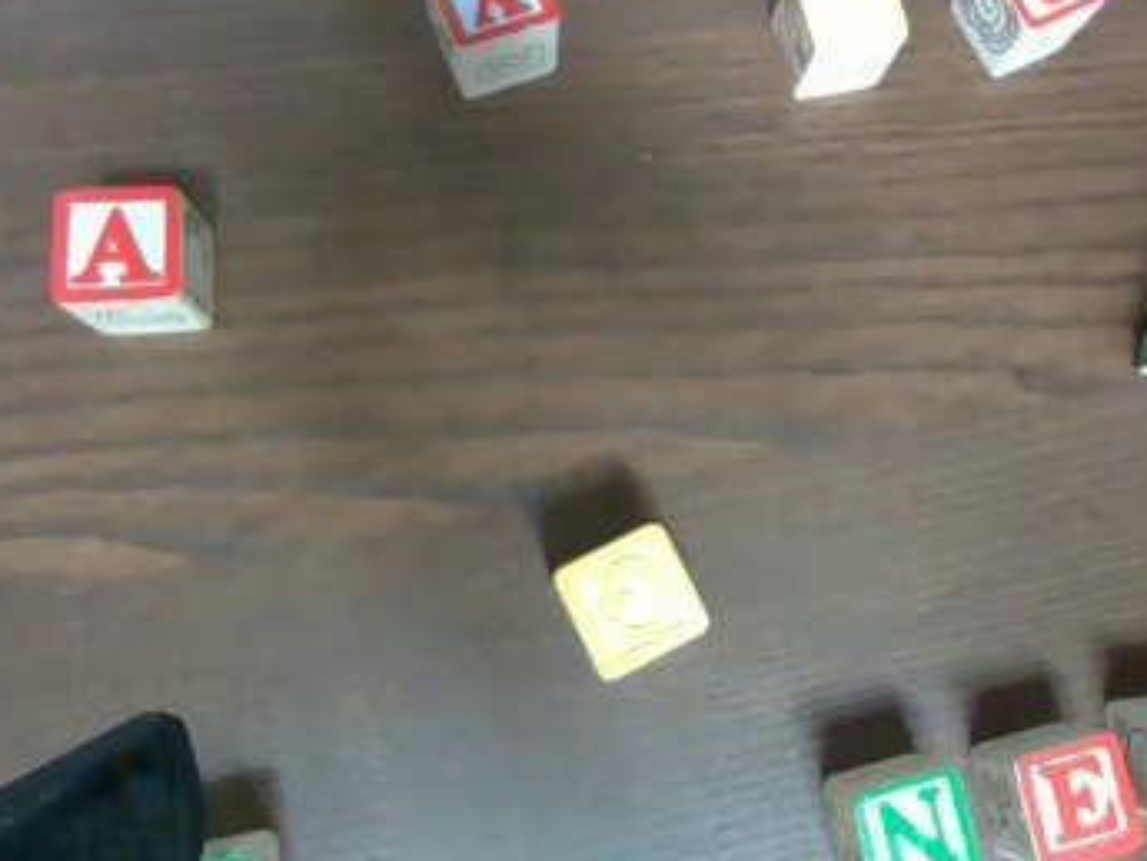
Q: Am I right that the yellow-faced cube @ (633, 606) is wider than 2 centimeters?
A: Yes
